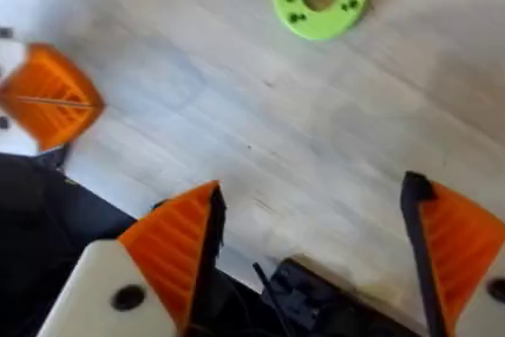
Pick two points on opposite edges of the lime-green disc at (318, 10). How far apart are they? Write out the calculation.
True size: about 8.4 cm
Edges: (275, 10), (362, 10)
Size in pixels = 362 - 275 = 87 px
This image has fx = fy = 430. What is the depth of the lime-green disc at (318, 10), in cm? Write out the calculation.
Distance from the camera = focal length * true size / size in pixels = 430 * 8.4 / 87 = 41.5 cm
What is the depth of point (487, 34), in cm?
41.5
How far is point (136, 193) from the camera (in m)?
0.533
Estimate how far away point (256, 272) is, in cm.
52.6
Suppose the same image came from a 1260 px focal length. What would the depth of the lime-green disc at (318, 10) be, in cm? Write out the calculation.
Distance from the camera = focal length * true size / size in pixels = 1260 * 8.4 / 87 = 121.7 cm
